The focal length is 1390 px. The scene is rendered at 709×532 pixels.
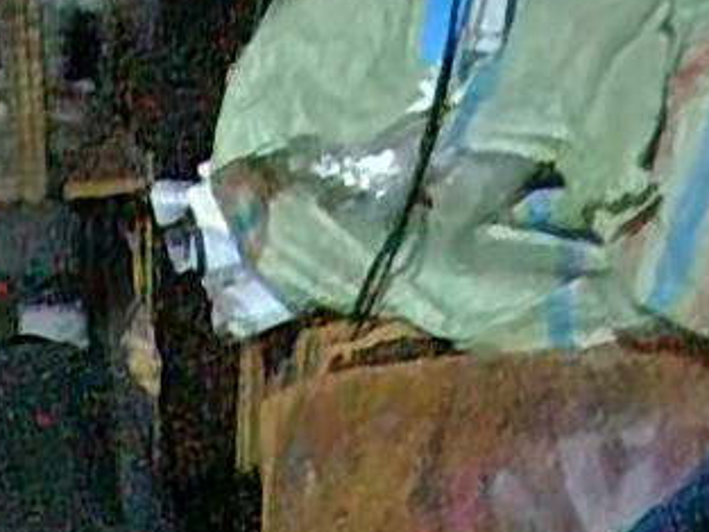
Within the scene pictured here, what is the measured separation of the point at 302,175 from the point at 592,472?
0.41 metres

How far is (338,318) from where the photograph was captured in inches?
50.93

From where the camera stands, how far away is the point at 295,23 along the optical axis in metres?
1.25

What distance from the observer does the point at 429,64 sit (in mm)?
1203

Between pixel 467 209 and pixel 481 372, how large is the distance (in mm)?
161

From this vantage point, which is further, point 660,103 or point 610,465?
point 610,465

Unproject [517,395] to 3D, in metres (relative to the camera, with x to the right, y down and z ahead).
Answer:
(0.149, 0.120, 1.311)

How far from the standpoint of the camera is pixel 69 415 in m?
1.30

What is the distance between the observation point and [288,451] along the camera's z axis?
1.27 metres

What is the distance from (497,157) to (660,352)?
0.28 meters

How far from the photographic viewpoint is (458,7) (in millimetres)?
1196

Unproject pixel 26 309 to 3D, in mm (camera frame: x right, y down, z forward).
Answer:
(-434, 56, 1804)

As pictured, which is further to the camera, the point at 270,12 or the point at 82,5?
the point at 82,5

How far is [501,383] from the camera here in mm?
1304

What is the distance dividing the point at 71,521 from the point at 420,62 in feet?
1.83

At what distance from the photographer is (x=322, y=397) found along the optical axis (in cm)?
125.1

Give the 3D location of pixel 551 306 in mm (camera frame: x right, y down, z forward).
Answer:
(176, 38, 1293)

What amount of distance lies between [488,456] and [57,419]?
409 mm

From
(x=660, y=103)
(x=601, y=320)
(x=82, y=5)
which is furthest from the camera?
(x=82, y=5)

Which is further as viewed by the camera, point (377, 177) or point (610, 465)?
point (610, 465)

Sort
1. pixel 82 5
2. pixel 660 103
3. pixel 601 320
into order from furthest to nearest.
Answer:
pixel 82 5 > pixel 601 320 > pixel 660 103

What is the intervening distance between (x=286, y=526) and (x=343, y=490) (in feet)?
0.21

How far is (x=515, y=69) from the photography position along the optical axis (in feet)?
3.94
